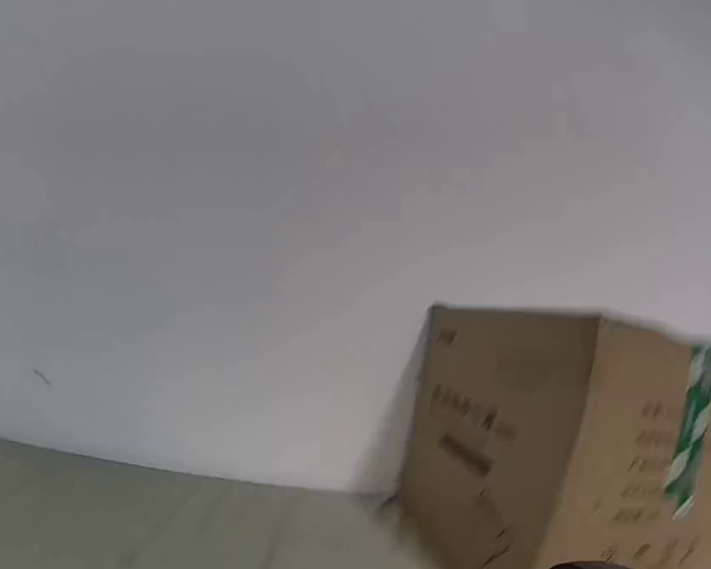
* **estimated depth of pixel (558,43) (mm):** 1337
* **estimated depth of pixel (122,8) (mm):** 1039
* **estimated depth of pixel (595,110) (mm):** 1358
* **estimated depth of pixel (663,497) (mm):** 659
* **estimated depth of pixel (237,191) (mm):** 1101
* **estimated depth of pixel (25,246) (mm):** 967
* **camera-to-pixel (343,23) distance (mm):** 1179
